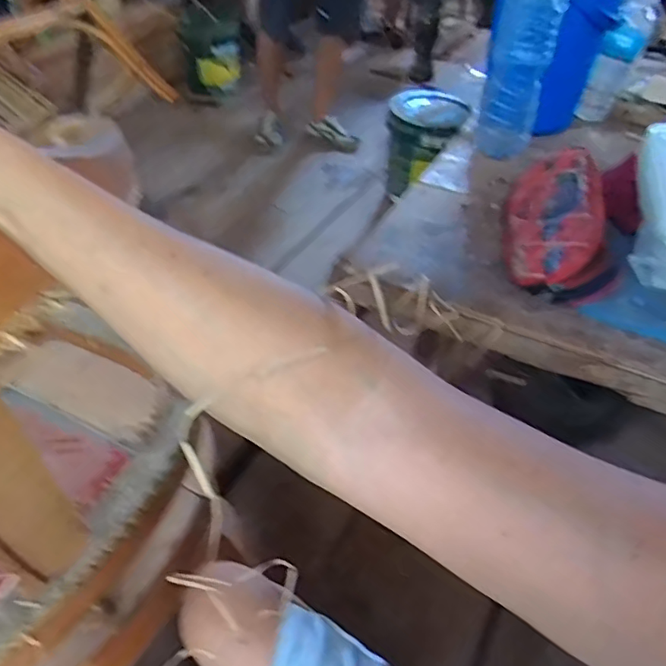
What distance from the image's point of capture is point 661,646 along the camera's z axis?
0.211 m

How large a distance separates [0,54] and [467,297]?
1.862 metres

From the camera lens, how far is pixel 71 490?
668mm

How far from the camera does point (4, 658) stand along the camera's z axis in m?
0.436

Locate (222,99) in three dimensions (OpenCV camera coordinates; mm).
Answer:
(-502, -1053, 2519)

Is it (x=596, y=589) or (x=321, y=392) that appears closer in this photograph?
(x=596, y=589)

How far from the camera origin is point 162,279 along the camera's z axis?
27.5cm

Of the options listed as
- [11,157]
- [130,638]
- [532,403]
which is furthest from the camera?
[532,403]

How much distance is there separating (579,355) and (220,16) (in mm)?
2591

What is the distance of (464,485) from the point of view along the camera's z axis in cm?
24.0

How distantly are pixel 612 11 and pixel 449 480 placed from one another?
0.768 metres

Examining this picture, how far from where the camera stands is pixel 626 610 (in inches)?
8.41

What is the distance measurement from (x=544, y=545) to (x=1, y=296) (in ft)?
1.066

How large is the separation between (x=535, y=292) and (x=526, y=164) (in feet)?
0.915

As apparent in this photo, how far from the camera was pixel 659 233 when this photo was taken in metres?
0.539

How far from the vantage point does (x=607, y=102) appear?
2.949 ft

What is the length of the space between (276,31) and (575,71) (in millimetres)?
1567

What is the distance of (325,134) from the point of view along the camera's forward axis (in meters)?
2.242

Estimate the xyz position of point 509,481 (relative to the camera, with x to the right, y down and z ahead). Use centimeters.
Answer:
(7.4, 6.3, 23.6)

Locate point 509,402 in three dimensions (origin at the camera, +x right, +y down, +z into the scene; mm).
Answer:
(390, 154, 1240)

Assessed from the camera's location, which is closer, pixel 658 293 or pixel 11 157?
pixel 11 157

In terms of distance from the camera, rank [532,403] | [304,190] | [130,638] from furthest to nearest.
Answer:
[304,190]
[532,403]
[130,638]

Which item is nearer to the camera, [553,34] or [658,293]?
[658,293]
